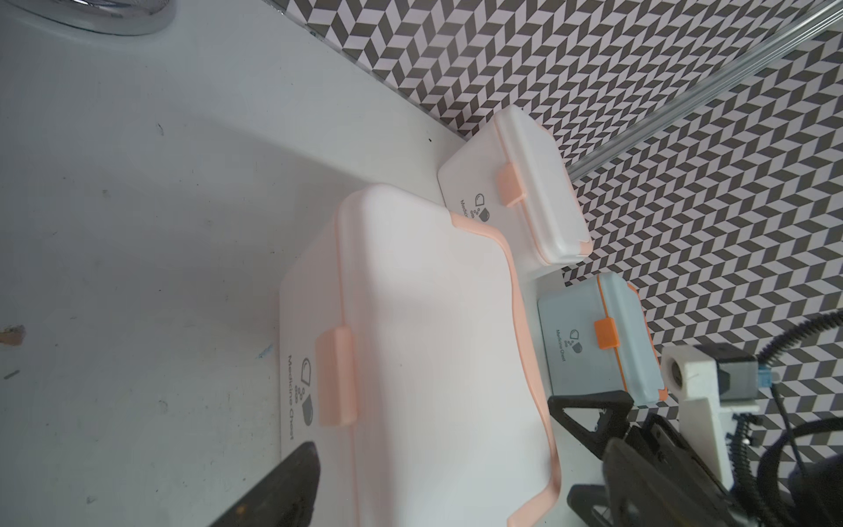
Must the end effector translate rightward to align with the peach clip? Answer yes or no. No
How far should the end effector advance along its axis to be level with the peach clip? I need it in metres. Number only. 0.05
